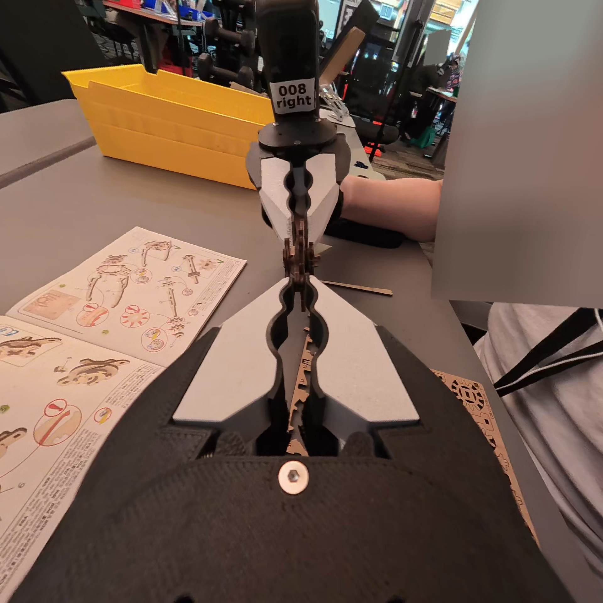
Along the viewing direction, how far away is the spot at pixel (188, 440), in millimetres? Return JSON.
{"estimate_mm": 60}
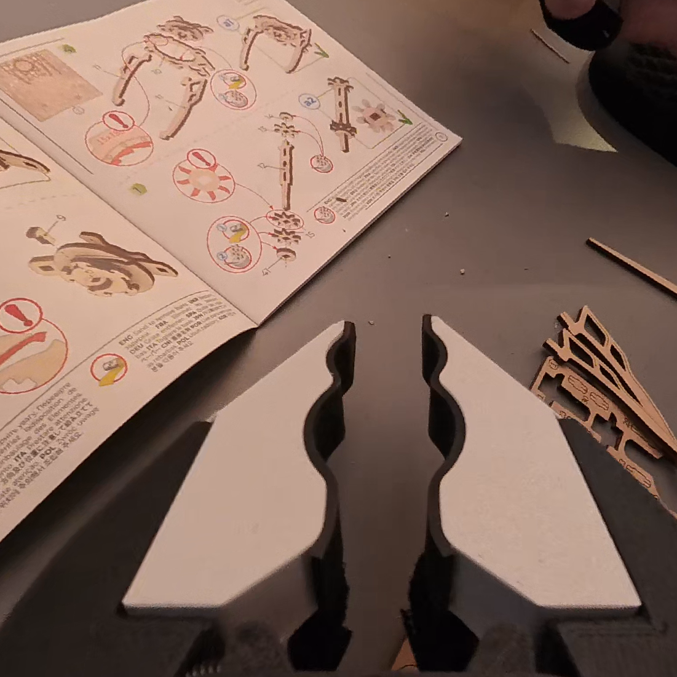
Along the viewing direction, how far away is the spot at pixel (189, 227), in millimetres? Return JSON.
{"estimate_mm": 188}
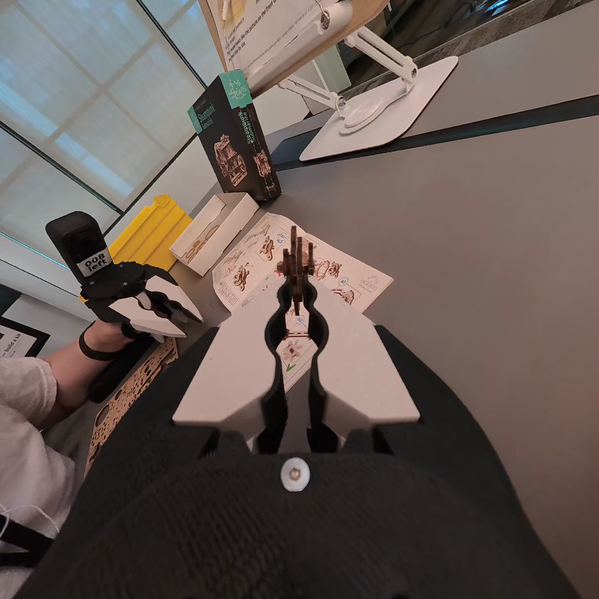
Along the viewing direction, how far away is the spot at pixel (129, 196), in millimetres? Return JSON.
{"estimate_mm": 2506}
